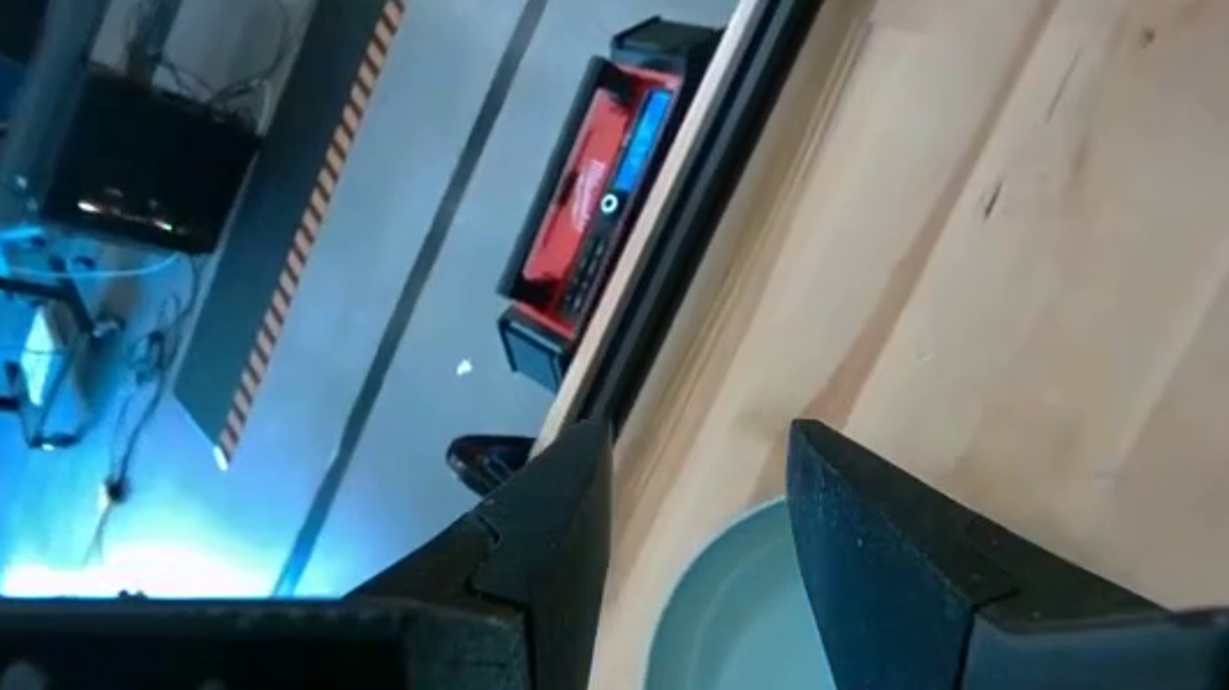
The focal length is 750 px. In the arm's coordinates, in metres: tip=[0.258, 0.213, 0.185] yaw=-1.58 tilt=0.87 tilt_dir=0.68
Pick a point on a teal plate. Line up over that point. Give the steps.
Teal plate: at (730, 630)
Spot straight below the gripper: (1009, 502)
Offset right in the picture ~ -0.112 m
Offset up in the picture ~ -0.048 m
Picture right, in the arm's axes = (cos(yaw), sin(yaw)) = (cos(-1.58), sin(-1.58)) = (-0.009, -1.000)
Picture up, in the arm's axes = (-sin(yaw), cos(yaw)) = (1.000, -0.009)
Move = offset right * picture right + offset up * picture up = -0.112 * (-0.009, -1.000) + (-0.048) * (1.000, -0.009) = (-0.047, 0.112) m
New position = tip + move = (0.258, 0.213) + (-0.047, 0.112) = (0.211, 0.325) m
Distance to move = sqrt((-0.047)**2 + 0.112**2) = 0.121 m
Already lined up (within 0.02 m)? 0.121 >= 0.02, so no
